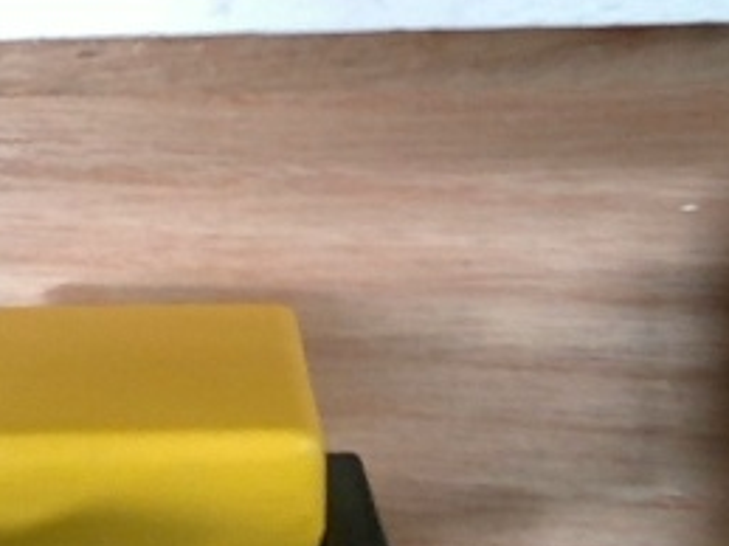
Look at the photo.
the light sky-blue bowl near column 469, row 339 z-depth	Light sky-blue bowl not visible.
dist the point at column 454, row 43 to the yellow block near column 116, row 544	3.4 inches.
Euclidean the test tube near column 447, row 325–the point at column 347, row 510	Test tube not found.
